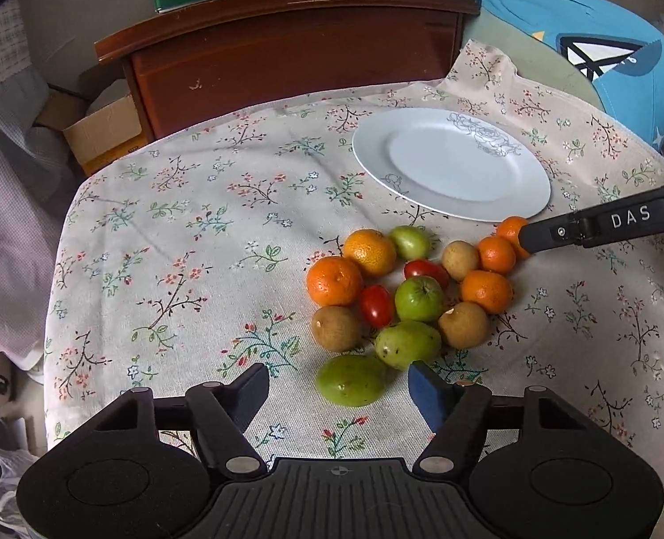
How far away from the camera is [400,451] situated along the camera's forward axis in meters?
0.149

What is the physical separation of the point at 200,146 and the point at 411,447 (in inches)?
14.19

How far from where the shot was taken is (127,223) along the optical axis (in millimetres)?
271

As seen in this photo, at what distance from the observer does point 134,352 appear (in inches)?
7.40

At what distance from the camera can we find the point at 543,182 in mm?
277

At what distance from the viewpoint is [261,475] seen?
56 mm

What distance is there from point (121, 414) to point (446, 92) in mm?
511

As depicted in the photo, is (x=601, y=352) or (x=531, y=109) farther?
(x=531, y=109)

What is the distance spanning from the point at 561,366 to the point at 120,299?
0.317m

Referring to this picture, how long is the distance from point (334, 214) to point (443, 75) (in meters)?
0.356

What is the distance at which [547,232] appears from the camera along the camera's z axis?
0.540 feet

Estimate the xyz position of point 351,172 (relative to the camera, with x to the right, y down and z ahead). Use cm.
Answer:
(1.8, -9.1, 29.9)

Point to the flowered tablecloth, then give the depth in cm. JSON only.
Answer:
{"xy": [185, 248], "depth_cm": 24.7}

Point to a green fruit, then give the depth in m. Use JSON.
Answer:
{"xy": [350, 380], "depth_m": 0.157}

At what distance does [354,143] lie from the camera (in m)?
0.304

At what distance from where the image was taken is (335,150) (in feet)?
1.052

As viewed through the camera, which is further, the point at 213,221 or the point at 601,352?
the point at 213,221

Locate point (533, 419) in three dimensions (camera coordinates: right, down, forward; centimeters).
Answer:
(5.3, 3.9, 6.8)

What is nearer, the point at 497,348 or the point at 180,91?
the point at 497,348
